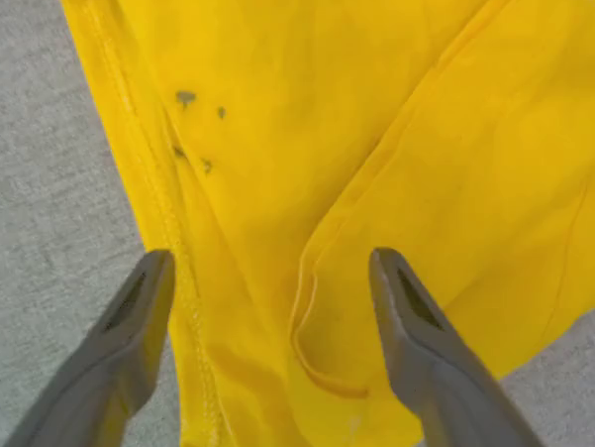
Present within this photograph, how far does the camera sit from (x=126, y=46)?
4.66 inches

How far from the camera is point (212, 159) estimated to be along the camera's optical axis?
0.113 m

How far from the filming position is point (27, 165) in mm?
121

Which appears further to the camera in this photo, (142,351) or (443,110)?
(443,110)

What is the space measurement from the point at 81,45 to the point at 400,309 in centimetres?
9.8

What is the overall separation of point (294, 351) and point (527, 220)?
6.7 cm

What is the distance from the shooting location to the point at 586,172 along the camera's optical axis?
0.415 feet

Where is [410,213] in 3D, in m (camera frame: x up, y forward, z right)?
(0.002, 0.120, 0.027)

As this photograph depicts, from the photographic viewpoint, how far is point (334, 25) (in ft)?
0.379

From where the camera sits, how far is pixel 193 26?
0.109 m

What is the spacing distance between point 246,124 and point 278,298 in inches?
1.65

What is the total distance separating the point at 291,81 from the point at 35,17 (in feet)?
0.234

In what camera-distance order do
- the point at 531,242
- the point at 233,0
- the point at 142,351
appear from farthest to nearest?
the point at 531,242
the point at 233,0
the point at 142,351

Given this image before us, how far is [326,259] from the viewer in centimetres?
11.6

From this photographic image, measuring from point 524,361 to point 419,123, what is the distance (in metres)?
0.070

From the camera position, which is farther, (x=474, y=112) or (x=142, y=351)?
(x=474, y=112)

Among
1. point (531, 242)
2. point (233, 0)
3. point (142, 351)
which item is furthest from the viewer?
point (531, 242)

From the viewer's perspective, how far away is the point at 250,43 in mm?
111

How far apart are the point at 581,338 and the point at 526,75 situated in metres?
0.076

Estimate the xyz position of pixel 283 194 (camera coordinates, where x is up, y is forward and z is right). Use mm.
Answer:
(7, 116, -3)

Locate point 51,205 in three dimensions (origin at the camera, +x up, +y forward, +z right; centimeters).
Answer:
(0.4, 12.2, -6.2)

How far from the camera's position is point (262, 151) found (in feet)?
0.375

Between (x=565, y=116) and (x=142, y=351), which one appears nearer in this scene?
(x=142, y=351)
